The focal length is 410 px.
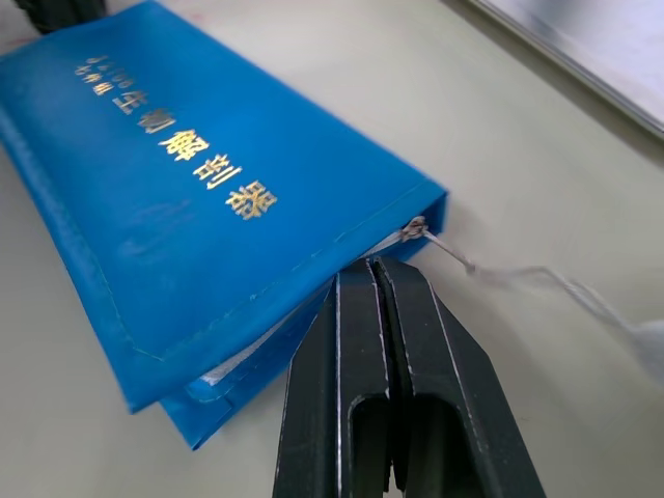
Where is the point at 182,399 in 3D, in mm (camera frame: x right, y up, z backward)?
(-34, -36, -93)

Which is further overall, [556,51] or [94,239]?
[556,51]

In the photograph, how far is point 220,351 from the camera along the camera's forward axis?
0.277 ft

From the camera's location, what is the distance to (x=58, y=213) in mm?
114

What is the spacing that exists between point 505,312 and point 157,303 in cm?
9.1

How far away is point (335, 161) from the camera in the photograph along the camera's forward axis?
117 mm

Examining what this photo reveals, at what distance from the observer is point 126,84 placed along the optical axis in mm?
150

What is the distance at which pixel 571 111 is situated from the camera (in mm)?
161

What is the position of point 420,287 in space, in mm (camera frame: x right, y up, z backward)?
(18, -9, -80)

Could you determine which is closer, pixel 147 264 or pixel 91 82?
pixel 147 264

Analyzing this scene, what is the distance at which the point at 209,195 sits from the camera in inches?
4.43

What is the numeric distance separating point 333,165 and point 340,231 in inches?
0.98

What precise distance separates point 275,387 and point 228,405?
0.57 inches

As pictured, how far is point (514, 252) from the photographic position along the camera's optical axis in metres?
0.122

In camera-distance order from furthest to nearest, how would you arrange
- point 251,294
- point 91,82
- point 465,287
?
point 91,82
point 465,287
point 251,294

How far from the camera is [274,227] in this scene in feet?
0.338

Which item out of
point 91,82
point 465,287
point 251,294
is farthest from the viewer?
point 91,82

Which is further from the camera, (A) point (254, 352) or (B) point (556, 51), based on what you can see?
(B) point (556, 51)

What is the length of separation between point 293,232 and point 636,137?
0.138 metres

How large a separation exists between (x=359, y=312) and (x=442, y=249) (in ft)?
0.188

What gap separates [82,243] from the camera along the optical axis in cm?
10.7

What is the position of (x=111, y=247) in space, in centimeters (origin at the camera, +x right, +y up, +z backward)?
(-5.7, -0.1, -10.4)

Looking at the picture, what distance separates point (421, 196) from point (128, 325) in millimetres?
78
